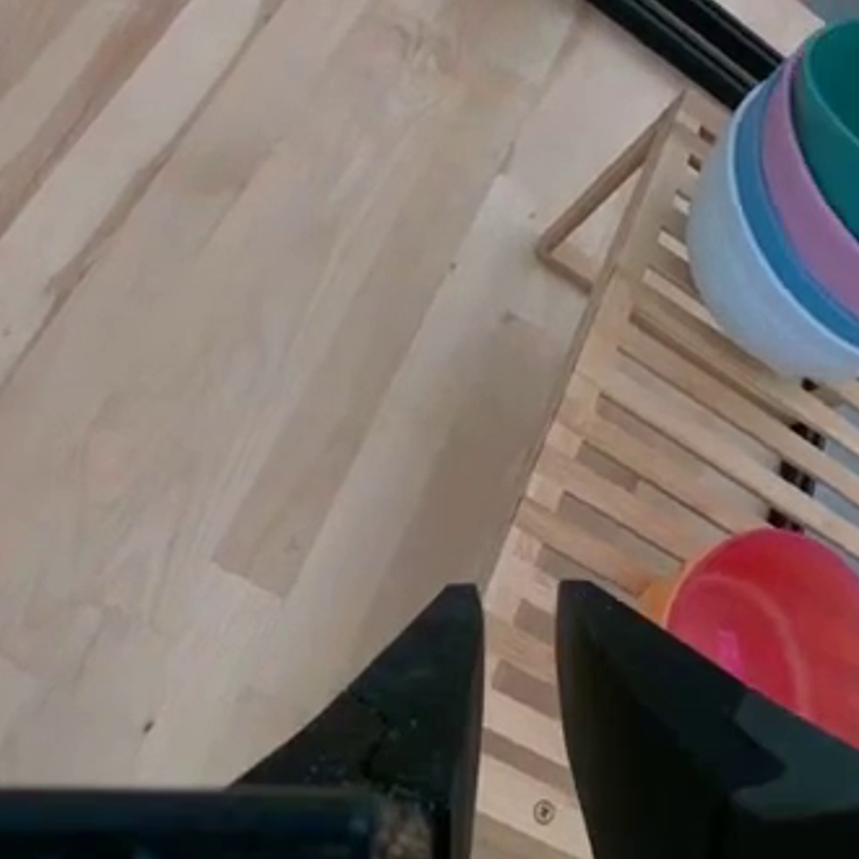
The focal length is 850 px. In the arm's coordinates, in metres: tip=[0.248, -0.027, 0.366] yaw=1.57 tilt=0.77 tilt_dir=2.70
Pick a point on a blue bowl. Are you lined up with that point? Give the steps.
Blue bowl: pixel (803, 277)
Going straight down, the gripper lands at: (175, 713)
Error right in the image ≈ 0.201 m
Error up in the image ≈ 0.164 m
Image right, in the arm's axes = (cos(yaw), sin(yaw)) = (cos(1.57), sin(1.57)) = (0.001, 1.000)
Image up, in the arm's axes = (-sin(yaw), cos(yaw)) = (-1.000, 0.001)
Move = error right * image right + error up * image up = 0.201 * (0.001, 1.000) + 0.164 * (-1.000, 0.001) = (-0.164, 0.201) m
New position = tip + move = (0.248, -0.027) + (-0.164, 0.201) = (0.084, 0.174) m
Distance to move = sqrt((-0.164)^2 + 0.201^2) = 0.259 m
Lined up (within 0.02 m)? 0.259 >= 0.02, so no
